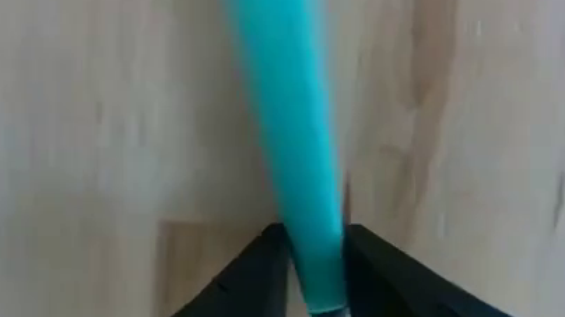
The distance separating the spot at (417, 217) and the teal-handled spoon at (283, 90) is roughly 1.8 in.
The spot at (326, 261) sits 3.8 in from the camera.
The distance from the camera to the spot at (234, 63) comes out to 4.1 in.
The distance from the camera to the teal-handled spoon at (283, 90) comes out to 3.6 in.
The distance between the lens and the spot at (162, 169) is 4.1 in.
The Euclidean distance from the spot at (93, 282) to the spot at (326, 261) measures 2.1 in.
